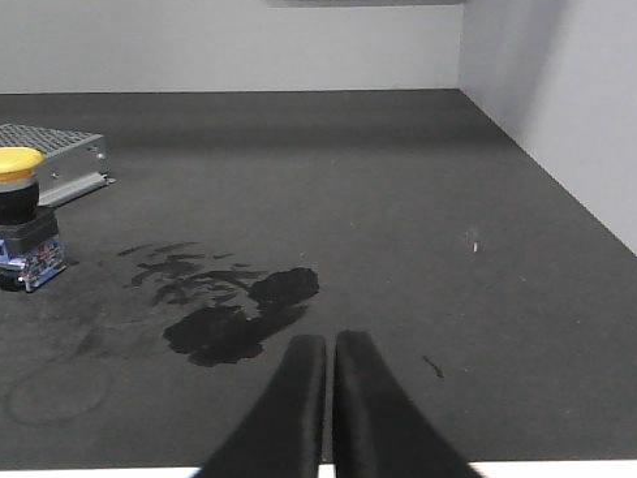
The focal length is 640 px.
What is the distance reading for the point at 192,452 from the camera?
255mm

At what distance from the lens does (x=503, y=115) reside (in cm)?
68.7

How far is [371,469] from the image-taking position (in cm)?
7.6

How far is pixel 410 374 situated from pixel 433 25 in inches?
27.04

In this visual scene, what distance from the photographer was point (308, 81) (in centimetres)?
90.9

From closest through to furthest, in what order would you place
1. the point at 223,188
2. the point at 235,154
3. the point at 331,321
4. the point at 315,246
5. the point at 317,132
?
the point at 331,321 < the point at 315,246 < the point at 223,188 < the point at 235,154 < the point at 317,132

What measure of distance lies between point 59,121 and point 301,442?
75.6 cm

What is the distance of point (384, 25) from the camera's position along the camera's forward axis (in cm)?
87.3

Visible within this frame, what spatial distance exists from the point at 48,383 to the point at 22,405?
0.054ft

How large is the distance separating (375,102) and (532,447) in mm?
640

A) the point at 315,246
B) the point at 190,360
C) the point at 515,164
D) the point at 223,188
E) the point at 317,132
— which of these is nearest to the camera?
the point at 190,360

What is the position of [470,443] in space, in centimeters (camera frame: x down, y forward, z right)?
(8.0, 25.6, 6.0)

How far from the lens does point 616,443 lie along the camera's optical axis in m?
0.254

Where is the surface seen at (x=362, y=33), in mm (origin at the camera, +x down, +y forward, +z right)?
(-283, 878, 60)

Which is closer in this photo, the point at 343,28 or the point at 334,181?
the point at 334,181

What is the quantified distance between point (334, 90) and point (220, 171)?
37.4 cm

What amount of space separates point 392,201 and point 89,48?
0.587 m

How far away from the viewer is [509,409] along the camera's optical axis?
27.4 centimetres

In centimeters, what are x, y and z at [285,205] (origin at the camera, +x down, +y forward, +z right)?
(-2.6, 49.9, -2.5)

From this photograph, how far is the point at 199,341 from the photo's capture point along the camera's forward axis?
325 mm

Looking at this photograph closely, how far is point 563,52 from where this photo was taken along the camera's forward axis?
0.522 m

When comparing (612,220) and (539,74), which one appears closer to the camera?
(612,220)

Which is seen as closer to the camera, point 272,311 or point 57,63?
point 272,311
